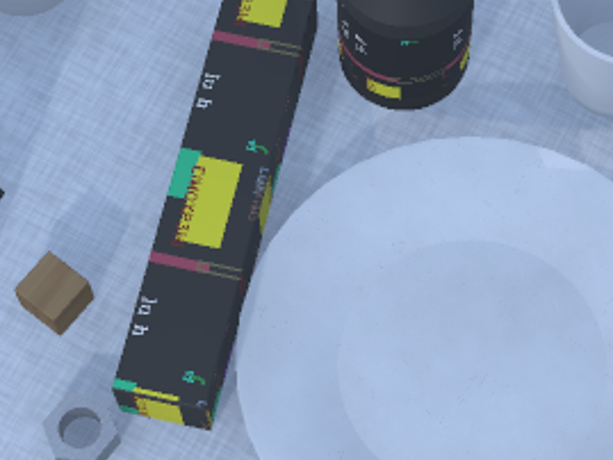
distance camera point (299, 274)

Measured from the camera, point (299, 274) is 1075 millimetres away.

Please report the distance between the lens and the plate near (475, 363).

The distance between the lens and the plate near (475, 363) is 1066 millimetres.

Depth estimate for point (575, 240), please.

In camera coordinates, point (575, 240) has a depth of 1082 millimetres.

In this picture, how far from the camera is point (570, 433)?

The range from the camera to point (570, 433) is 1052 millimetres.

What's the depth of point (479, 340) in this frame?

Point (479, 340) is at a depth of 1070 millimetres.

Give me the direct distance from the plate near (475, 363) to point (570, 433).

The plate near (475, 363) and point (570, 433) are 58 millimetres apart.

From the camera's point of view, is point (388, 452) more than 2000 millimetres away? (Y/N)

N

